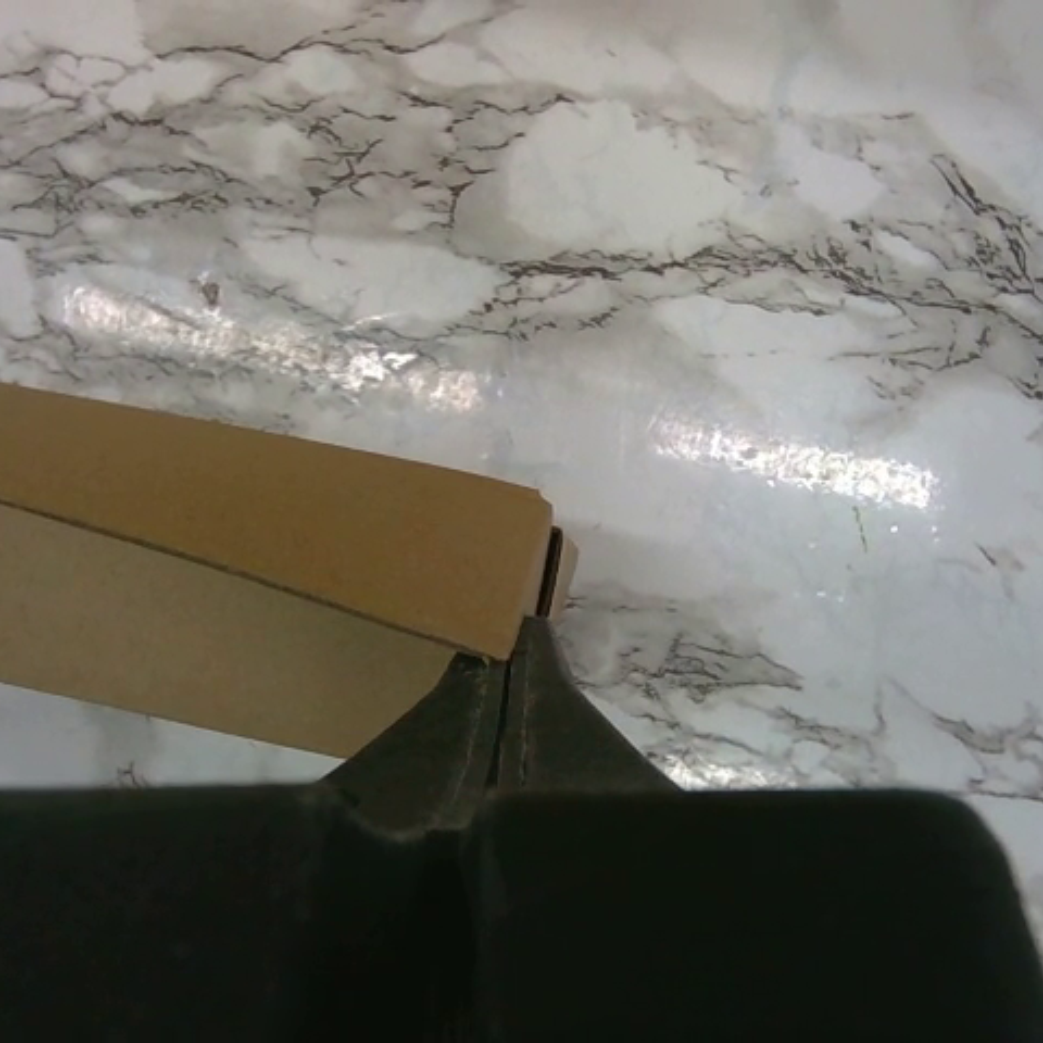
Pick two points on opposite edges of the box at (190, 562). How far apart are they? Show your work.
Real span: about 5.7 cm
Edges: (161, 716), (218, 423)
Span in the image = sqrt((218 - 161)^2 + (716 - 423)^2) = 298 px
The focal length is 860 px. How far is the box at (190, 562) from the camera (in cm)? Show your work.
Depth = focal length * real span / span in the image = 860 * 5.7 / 298 = 16.4 cm
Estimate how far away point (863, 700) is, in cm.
24.7
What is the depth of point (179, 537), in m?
0.147
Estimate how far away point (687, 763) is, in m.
0.250
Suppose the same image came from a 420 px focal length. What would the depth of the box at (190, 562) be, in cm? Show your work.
Depth = focal length * real span / span in the image = 420 * 5.7 / 298 = 8.0 cm
